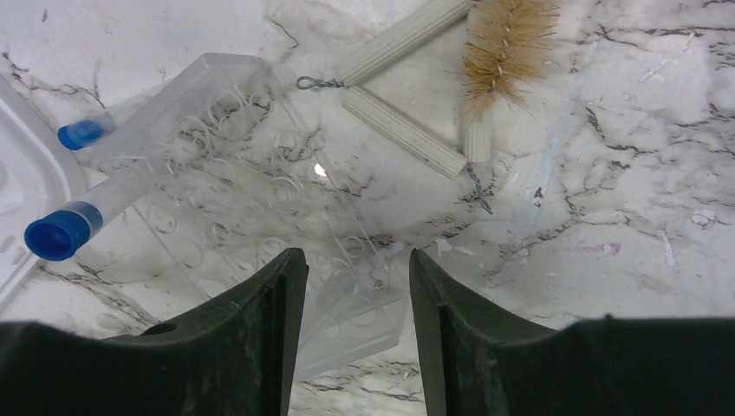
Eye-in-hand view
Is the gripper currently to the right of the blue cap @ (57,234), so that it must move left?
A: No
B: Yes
B
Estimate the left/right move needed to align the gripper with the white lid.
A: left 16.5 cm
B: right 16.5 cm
A
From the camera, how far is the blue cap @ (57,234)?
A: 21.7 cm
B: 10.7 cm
B
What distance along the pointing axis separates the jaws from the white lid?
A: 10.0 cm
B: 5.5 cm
B
